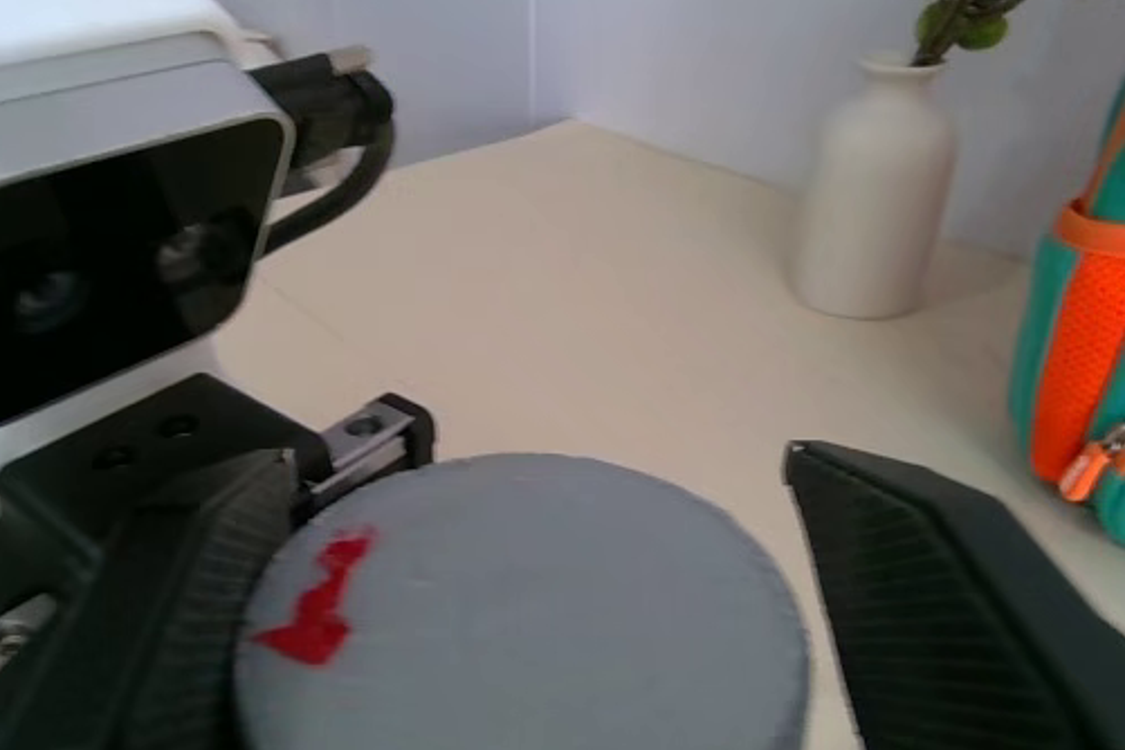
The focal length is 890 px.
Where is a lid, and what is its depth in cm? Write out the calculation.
Position in the image: (535, 641)
Edges: (236, 702), (809, 702)
Apparent size = 809 - 236 = 573 px
Real size ≈ 4.6 cm
Distance = focal length · real size / apparent size = 890 · 4.6 / 573 = 7.1 cm
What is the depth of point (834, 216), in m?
0.525
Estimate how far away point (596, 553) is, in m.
0.082
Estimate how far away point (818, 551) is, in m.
0.095
